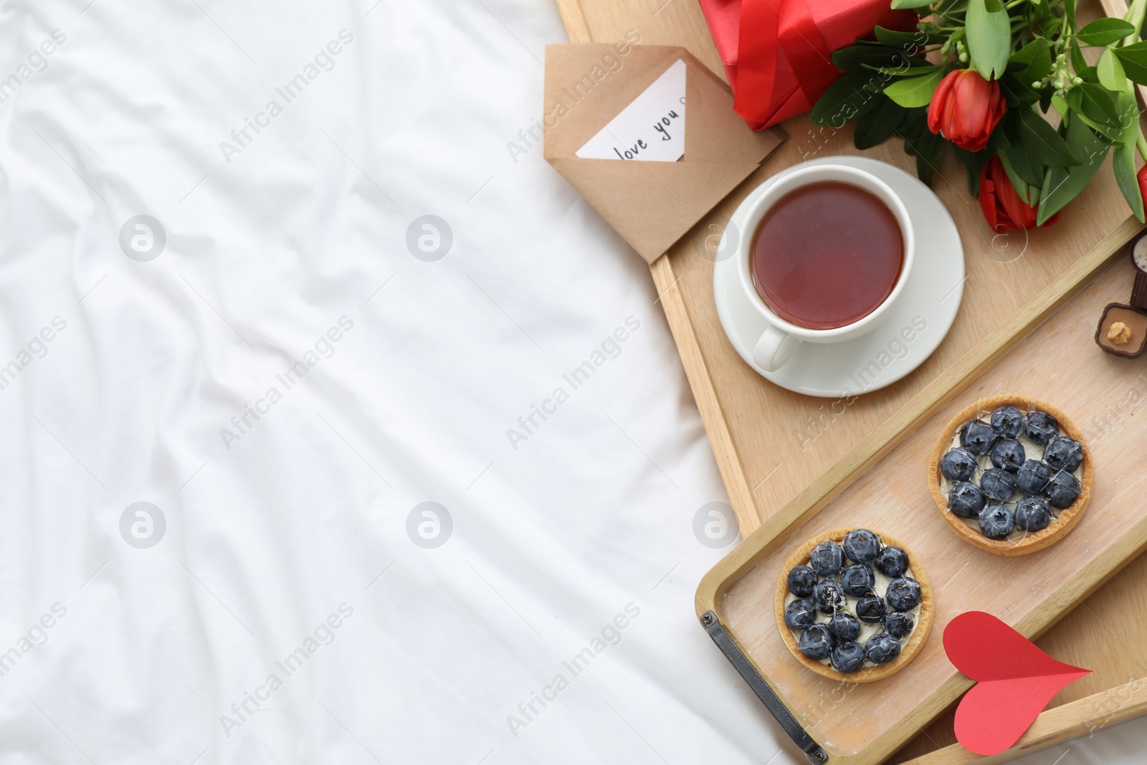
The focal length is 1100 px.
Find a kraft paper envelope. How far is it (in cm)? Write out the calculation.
Position in the image: (641, 180)
Endpoints: (548, 68), (724, 196)
Size in pixels = sqrt((724 - 548)**2 + (196 - 68)**2) = 218 px
Actual size ~ 15.2 cm
Distance from the camera = focal length * actual size / size in pixels = 1100 * 15.2 / 218 = 76.7 cm
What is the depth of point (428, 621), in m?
0.80
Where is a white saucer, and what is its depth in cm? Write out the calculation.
Position in the image: (900, 321)
Endpoints: (745, 360), (961, 246)
Size in pixels = sqrt((961 - 745)**2 + (360 - 246)**2) = 244 px
Actual size ~ 15.9 cm
Distance from the camera = focal length * actual size / size in pixels = 1100 * 15.9 / 244 = 71.7 cm
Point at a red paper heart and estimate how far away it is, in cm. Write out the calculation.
Position in the image: (1001, 682)
Endpoints: (988, 614), (1012, 743)
Size in pixels = sqrt((1012 - 988)**2 + (743 - 614)**2) = 131 px
Actual size ~ 7.6 cm
Distance from the camera = focal length * actual size / size in pixels = 1100 * 7.6 / 131 = 63.8 cm
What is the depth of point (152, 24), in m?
0.87
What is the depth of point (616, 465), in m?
0.81
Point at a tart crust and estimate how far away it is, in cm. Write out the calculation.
Position in the image: (1032, 538)
Endpoints: (959, 413), (1057, 541)
Size in pixels = sqrt((1057 - 959)**2 + (541 - 413)**2) = 161 px
Actual size ~ 9.5 cm
Distance from the camera = focal length * actual size / size in pixels = 1100 * 9.5 / 161 = 64.9 cm
